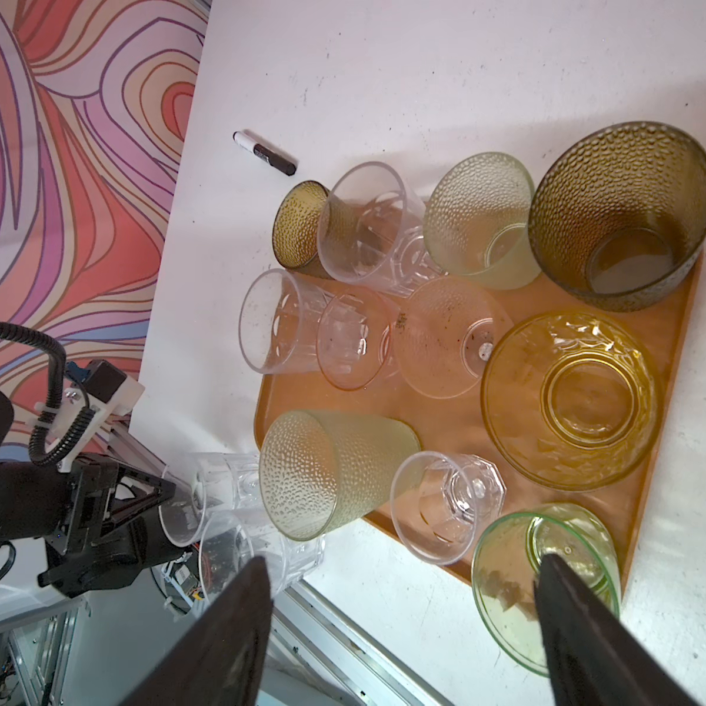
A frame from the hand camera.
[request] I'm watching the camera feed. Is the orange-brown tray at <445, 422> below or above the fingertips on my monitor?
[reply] above
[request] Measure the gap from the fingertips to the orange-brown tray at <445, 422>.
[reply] approx. 23.7cm
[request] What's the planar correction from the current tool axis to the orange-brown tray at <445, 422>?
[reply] right 4.3cm, down 10.9cm
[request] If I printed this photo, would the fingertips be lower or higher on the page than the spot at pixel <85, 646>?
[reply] higher
